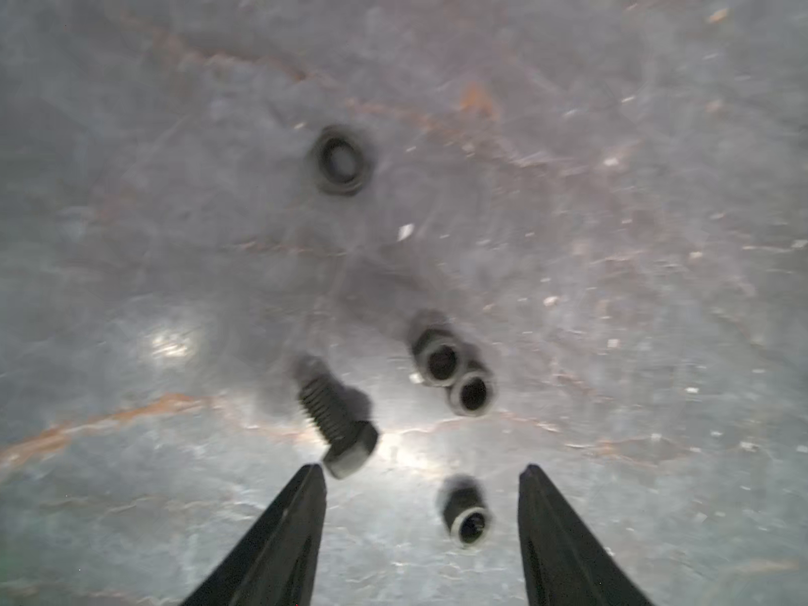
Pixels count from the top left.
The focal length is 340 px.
<question>With image rows numbered from the top starting at zero, is the row number of the grey nut at x=439, y=352 smaller than that of the black nut at x=338, y=154? Answer in JSON.</question>
<answer>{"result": "no"}</answer>
<question>To crop the grey nut at x=439, y=352 out of the photo while keeping the black nut at x=338, y=154, which edge should you trim from: bottom or top? Answer in JSON.</question>
<answer>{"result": "bottom"}</answer>
